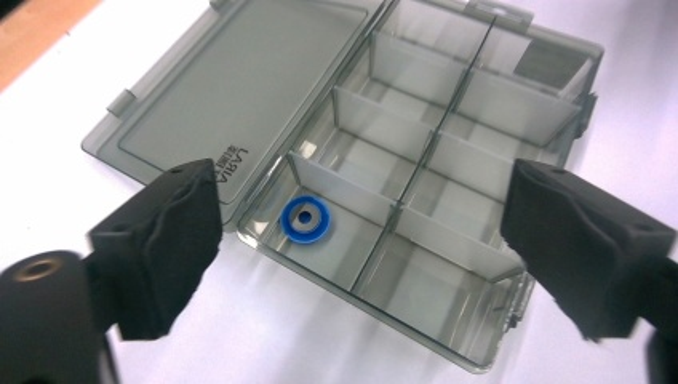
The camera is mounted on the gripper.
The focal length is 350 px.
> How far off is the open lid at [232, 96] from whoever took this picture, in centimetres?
The depth is 24.8 cm.
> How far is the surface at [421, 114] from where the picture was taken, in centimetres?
Maybe 24.0 cm.
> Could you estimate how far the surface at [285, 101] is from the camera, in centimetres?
The surface at [285, 101] sits about 24.2 cm away.
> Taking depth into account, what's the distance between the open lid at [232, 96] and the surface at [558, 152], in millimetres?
It comes to 210 mm.
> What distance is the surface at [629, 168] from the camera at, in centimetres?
The surface at [629, 168] sits about 21.8 cm away.
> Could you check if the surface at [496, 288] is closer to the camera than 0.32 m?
Yes.
